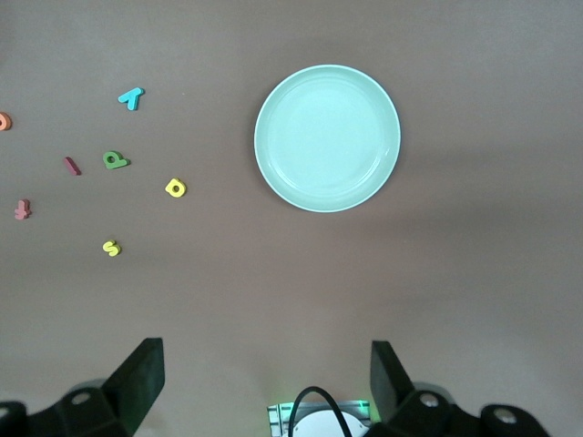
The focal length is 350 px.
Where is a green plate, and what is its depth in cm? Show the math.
Position in the image: (327, 137)
Edge pixels: (253, 138), (400, 138)
Apparent size = 400 - 253 = 147 px
Actual size ≈ 19.8 cm
Distance = focal length * actual size / apparent size = 350 * 19.8 / 147 = 47.1 cm
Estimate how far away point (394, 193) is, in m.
0.53
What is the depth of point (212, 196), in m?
0.53
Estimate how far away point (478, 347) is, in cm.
62.3
